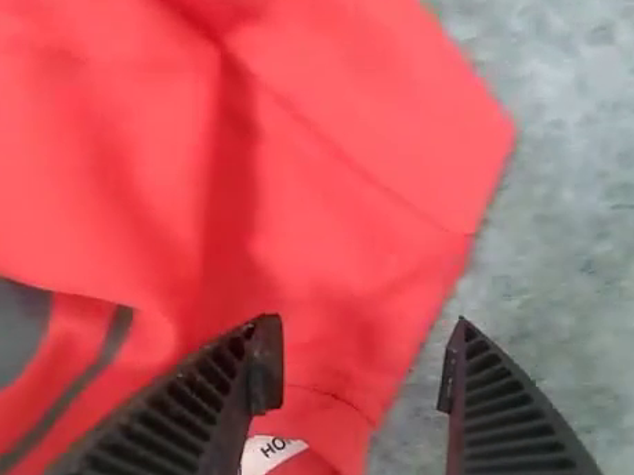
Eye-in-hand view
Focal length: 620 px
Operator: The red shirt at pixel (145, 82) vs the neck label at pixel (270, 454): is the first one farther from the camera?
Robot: No.
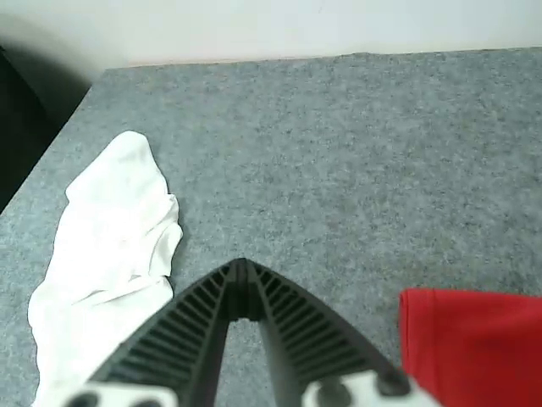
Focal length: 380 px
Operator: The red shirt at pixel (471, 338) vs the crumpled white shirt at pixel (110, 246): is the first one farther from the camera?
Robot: No.
